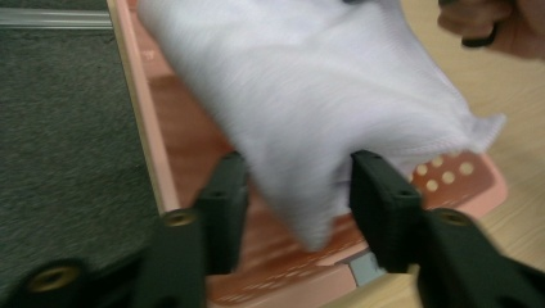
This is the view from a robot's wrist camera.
Query: Quick one: the surface at (108, 257) or the surface at (422, 253), which is farther out from the camera?
Result: surface at (108, 257)
Query: Give me the direct distance from the surface at (174, 158) to the surface at (422, 253). In cm, please.
Result: 17.3
Query: Work out how far the surface at (148, 223) is from the surface at (156, 51). In cm, please.
Result: 68.0
Query: Give me the range from the camera to the surface at (148, 223). In cm, please.
Result: 80.0
Query: need distance the surface at (465, 173) to the surface at (454, 45)
In cm, please.
Result: 36.9
Query: Estimate how far from the lens the surface at (454, 45) is. In cm, please.
Result: 46.5
